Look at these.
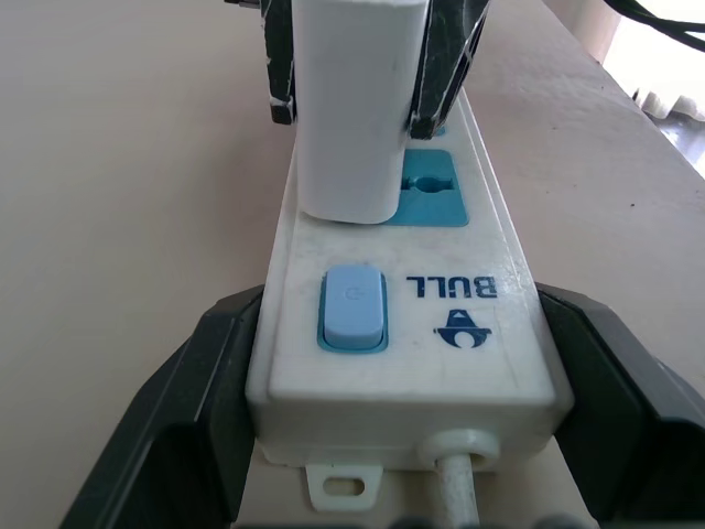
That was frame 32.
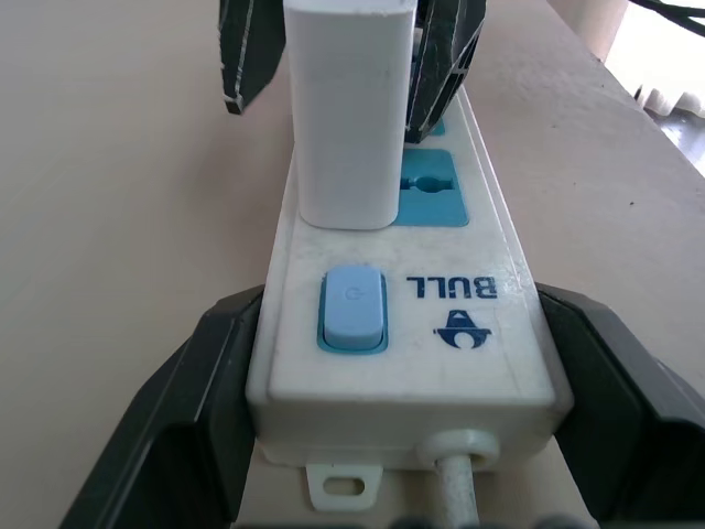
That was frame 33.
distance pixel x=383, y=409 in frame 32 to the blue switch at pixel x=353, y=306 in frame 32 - 0.020 metres
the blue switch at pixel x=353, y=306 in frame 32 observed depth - 0.084 metres
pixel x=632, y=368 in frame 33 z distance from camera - 0.065 metres
